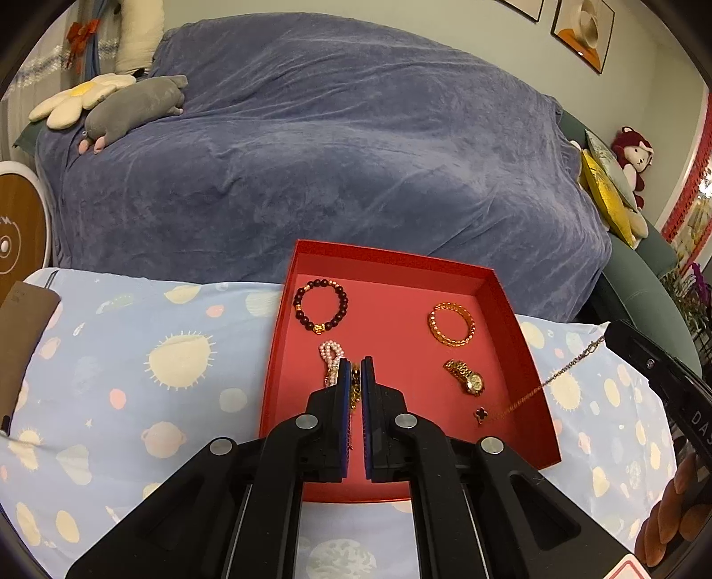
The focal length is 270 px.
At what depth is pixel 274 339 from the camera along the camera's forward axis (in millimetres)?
200

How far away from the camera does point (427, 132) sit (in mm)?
840

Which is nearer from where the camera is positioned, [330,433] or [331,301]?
[330,433]

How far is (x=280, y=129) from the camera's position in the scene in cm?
67.6

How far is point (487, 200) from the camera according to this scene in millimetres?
682

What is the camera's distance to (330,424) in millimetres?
82

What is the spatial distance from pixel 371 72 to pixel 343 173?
1.822 ft

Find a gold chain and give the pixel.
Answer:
(355, 392)

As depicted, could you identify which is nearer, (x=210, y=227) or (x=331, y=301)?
(x=331, y=301)

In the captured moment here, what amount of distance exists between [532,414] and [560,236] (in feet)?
2.655

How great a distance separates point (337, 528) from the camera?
15.1 centimetres

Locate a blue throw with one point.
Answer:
[338, 147]

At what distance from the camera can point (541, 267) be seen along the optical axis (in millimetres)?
772

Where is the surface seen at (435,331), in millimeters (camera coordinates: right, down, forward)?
(85, 34, 290)

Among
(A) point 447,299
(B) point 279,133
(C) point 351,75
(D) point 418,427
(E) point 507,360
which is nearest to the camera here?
(D) point 418,427

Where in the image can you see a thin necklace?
(548,383)

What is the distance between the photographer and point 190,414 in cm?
18.2

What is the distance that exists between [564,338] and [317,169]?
1.997 ft

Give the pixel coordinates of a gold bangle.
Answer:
(452,324)

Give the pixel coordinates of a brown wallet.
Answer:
(20, 352)

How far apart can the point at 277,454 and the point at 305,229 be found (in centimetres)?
64.6

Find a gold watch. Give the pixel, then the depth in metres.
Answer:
(465, 377), 0.250 metres

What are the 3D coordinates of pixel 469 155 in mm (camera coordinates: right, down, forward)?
(392, -506, 818)
